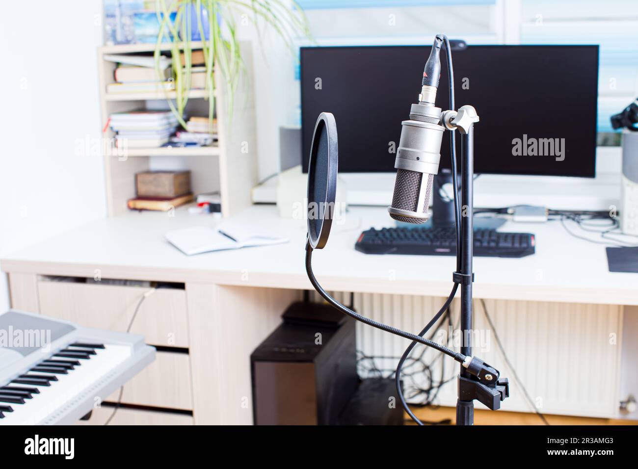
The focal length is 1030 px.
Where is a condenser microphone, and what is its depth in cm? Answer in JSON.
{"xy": [420, 148], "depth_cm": 132.2}
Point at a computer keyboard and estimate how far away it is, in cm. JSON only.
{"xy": [442, 242], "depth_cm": 225.3}
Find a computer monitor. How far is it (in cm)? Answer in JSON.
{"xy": [484, 78], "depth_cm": 242.2}
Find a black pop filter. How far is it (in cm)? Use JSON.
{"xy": [321, 180], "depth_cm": 126.2}
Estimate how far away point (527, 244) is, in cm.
221.9
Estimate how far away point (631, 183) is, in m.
2.400
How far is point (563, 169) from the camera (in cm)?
242.2
